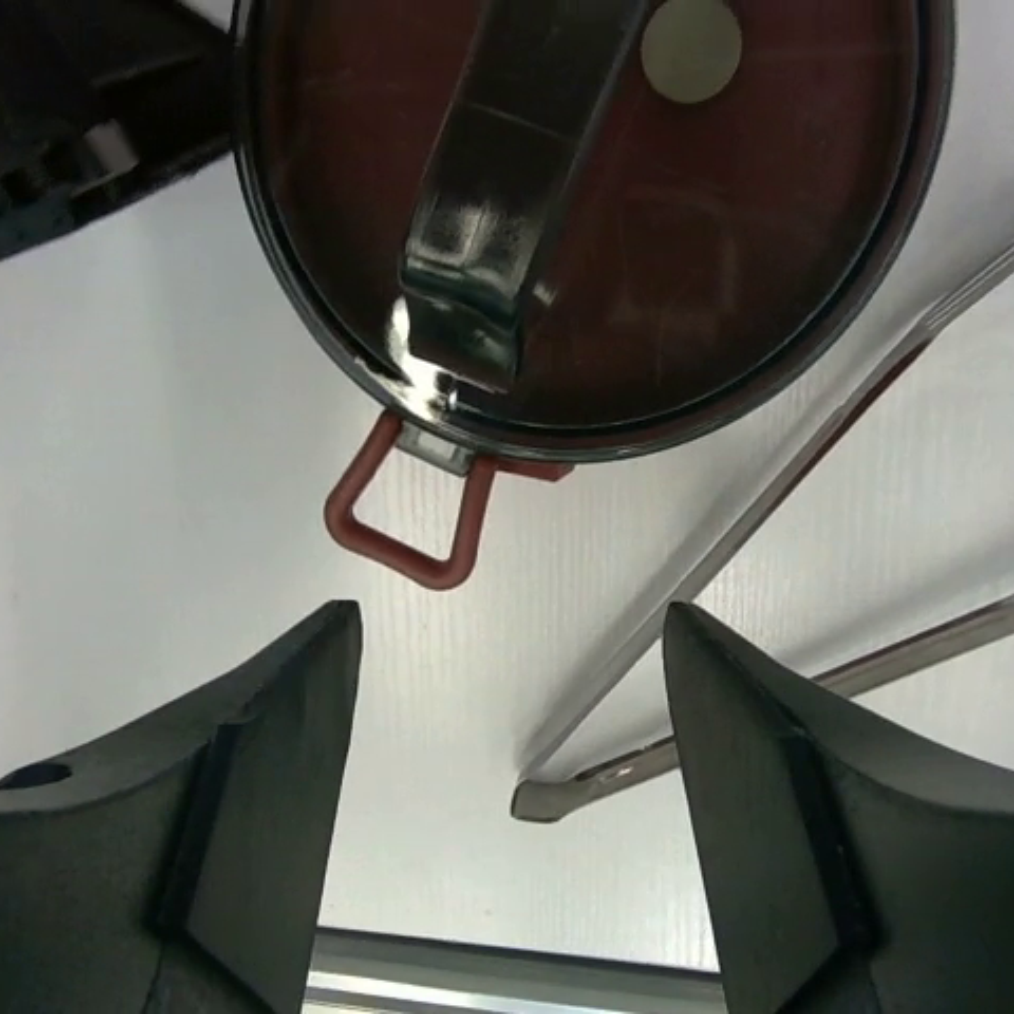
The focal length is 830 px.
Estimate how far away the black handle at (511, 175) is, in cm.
13.1
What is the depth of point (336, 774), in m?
0.132
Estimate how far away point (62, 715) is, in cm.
36.3
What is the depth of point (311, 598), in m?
0.326
